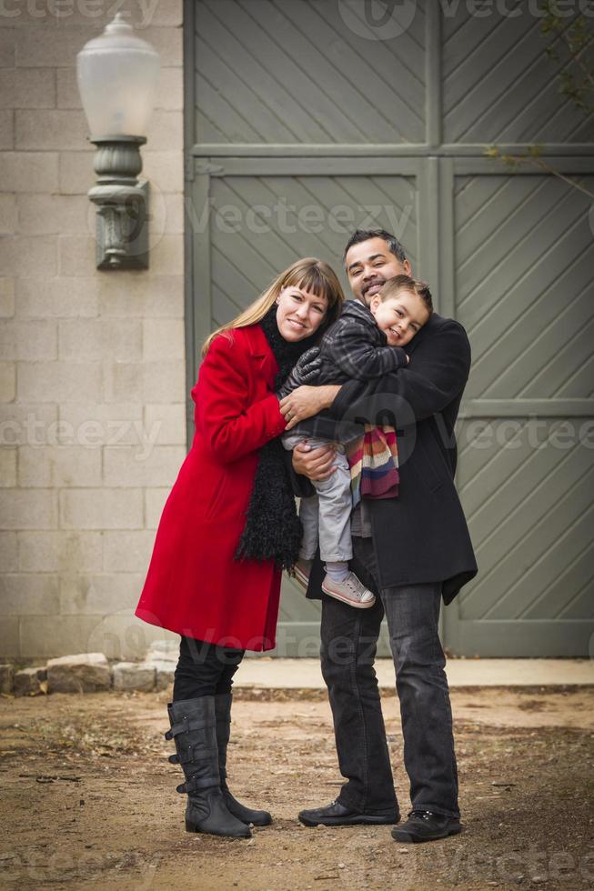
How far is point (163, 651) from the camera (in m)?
6.566
